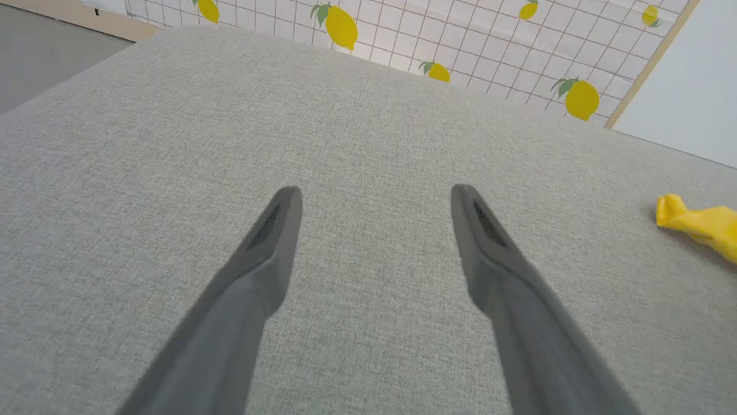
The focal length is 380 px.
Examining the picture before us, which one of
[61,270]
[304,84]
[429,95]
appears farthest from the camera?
[429,95]

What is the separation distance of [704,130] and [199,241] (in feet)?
4.37

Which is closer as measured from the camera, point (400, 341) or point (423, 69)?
point (400, 341)

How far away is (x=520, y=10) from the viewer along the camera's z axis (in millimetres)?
773

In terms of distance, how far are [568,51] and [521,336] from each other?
2.996 ft

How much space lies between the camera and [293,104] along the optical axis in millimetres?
317

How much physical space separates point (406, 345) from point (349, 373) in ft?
0.10

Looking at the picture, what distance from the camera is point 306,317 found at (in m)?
0.19

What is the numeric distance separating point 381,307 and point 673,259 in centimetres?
21.8

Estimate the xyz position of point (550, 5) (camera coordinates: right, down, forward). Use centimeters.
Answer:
(37.5, -41.4, 75.5)

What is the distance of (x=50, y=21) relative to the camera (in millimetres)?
1004

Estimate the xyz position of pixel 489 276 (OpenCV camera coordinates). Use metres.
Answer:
(0.028, 0.016, 0.092)

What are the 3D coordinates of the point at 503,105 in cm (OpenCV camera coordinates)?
(14.6, -11.1, 40.8)

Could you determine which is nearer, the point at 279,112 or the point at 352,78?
the point at 279,112

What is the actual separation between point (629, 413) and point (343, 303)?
147 millimetres

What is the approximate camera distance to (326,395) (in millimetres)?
167

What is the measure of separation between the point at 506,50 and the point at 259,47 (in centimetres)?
63.6

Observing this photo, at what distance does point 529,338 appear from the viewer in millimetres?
75

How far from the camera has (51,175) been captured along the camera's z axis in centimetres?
22.0

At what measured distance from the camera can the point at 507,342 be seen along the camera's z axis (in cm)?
8.1

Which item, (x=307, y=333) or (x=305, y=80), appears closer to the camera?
(x=307, y=333)

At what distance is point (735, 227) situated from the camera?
0.905 feet

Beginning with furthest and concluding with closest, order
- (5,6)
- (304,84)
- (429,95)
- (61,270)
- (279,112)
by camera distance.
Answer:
(5,6)
(429,95)
(304,84)
(279,112)
(61,270)
